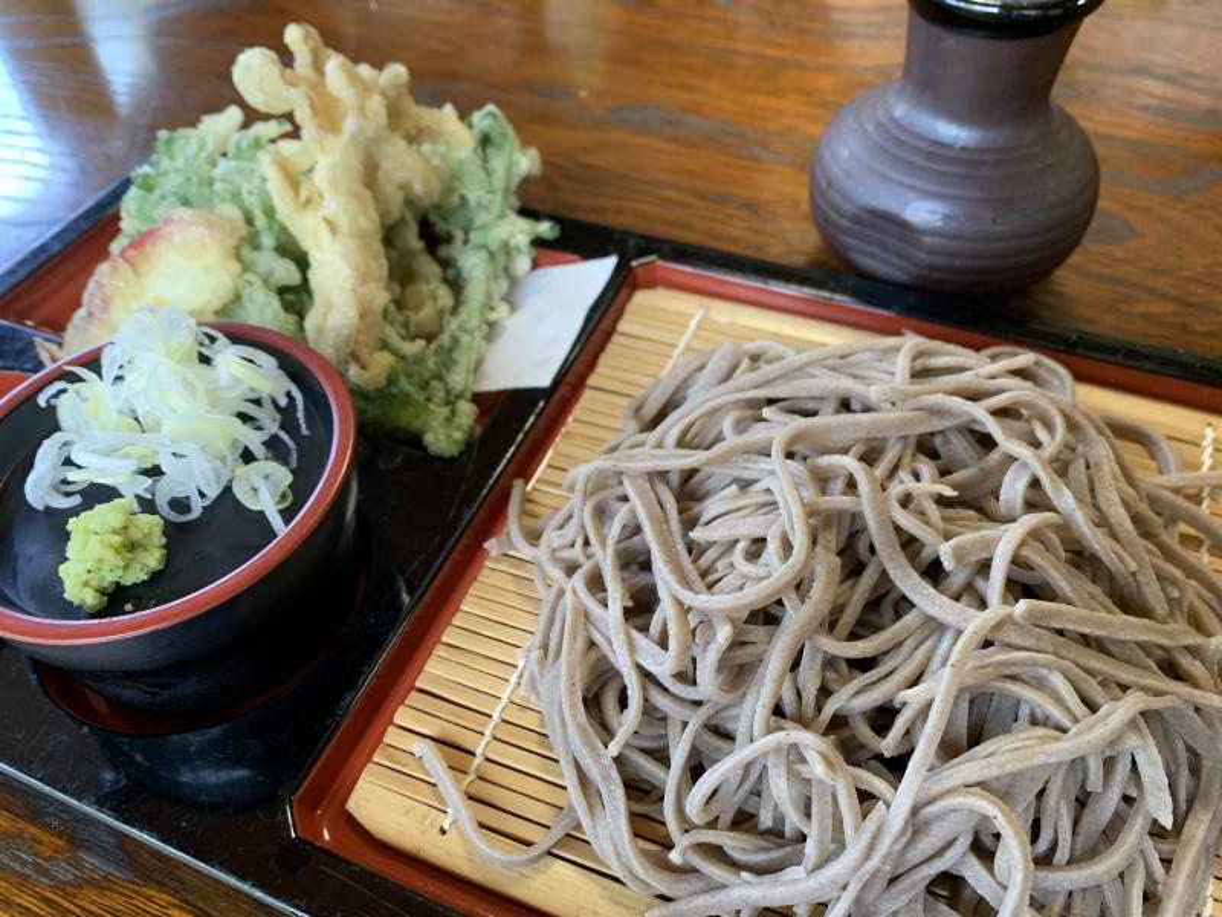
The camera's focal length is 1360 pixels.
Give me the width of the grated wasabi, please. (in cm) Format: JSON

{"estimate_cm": 2.8}

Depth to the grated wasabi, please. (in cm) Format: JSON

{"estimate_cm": 31.7}

